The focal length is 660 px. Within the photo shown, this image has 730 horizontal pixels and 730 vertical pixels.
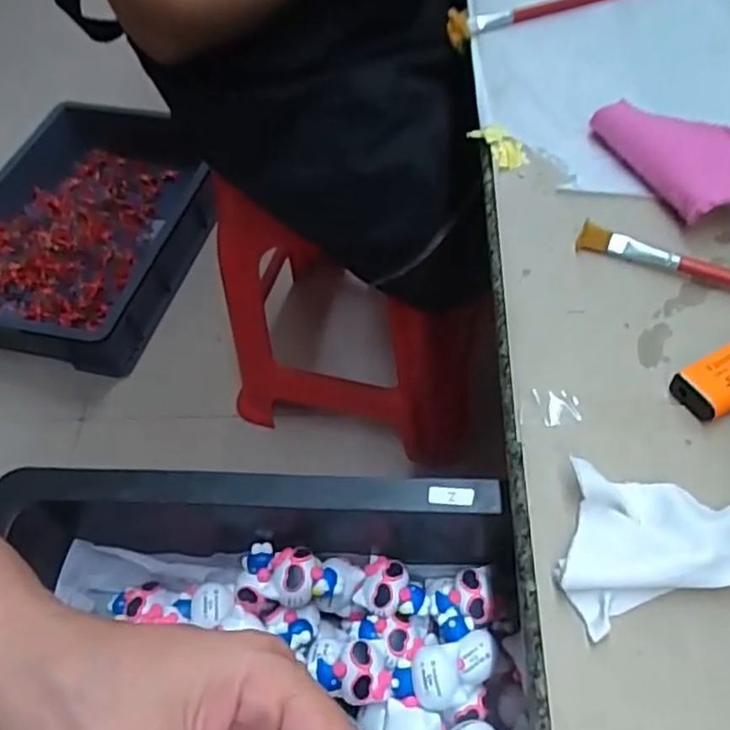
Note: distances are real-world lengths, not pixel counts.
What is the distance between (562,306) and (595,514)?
4.08 inches

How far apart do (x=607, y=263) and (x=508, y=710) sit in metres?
0.216

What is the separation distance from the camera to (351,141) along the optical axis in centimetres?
60.2

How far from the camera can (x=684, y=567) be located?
0.222 metres

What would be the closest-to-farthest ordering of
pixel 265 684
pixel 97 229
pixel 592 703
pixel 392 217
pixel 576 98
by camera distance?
pixel 265 684 → pixel 592 703 → pixel 576 98 → pixel 392 217 → pixel 97 229

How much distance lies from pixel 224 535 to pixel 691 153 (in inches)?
11.96

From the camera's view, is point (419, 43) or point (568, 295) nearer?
point (568, 295)

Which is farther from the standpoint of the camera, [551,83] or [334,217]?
[334,217]

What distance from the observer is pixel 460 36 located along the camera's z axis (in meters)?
0.444

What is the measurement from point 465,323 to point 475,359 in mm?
69

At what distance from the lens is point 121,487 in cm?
30.4

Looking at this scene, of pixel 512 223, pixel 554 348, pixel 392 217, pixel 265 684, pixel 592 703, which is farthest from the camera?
pixel 392 217

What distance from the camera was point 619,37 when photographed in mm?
412

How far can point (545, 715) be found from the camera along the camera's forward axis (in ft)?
0.708

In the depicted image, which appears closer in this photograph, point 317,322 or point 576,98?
point 576,98

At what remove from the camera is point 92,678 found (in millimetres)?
187

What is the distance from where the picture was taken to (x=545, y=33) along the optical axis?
441mm

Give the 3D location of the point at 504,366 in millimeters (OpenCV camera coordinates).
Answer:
(64, 1, 299)

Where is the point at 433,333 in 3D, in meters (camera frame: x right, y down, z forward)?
(0.132, -0.060, 1.274)

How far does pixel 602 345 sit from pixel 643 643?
12.6 centimetres

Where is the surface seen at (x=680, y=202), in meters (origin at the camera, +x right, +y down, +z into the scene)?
(0.157, -0.081, 0.322)

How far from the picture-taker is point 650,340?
0.294 m

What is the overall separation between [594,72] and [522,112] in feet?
0.171
